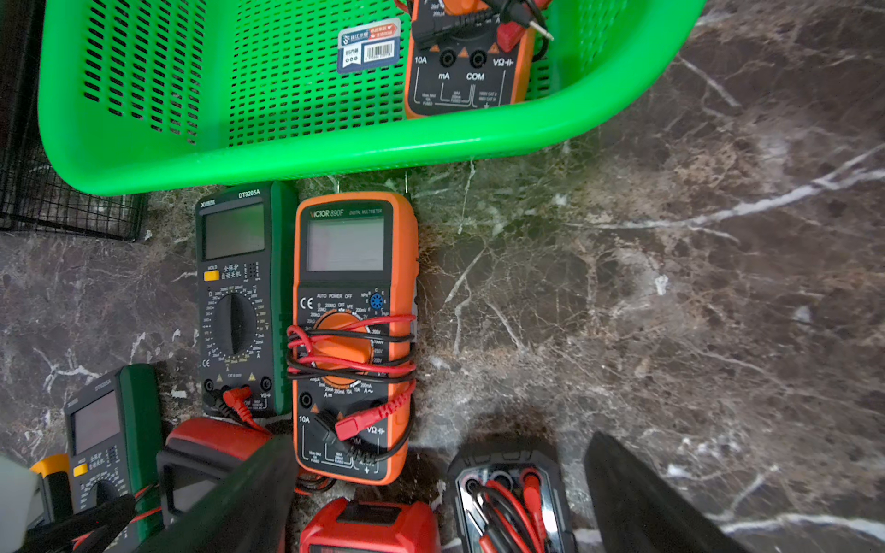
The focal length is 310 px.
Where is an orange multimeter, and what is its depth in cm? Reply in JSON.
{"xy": [351, 367], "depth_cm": 17.7}
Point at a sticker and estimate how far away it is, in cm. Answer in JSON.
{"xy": [367, 43], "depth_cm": 24.5}
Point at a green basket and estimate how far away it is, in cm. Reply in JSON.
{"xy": [191, 93], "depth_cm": 27.2}
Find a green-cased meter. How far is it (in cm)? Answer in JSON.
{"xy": [247, 215], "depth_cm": 24.6}
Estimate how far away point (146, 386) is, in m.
0.28
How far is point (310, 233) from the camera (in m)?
0.21
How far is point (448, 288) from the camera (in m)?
0.22
